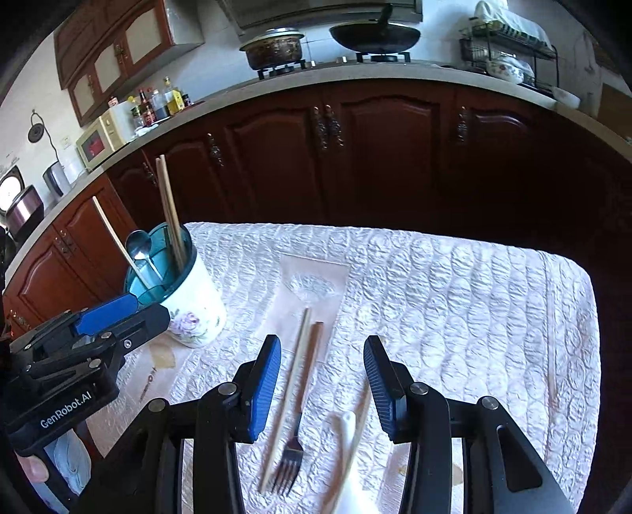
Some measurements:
Looking through the camera, the white spoon at (346, 443) is about 20 cm away.
Seen from the camera, of the white quilted cloth at (474, 301) and the fork at (290, 463) the further one is the white quilted cloth.
Looking through the camera, the chopstick at (290, 386) is about 25 cm away.
The holder at (194, 305) appears at a camera distance of 26 cm.
The spot at (499, 344) lies at roughly 22 cm from the camera.
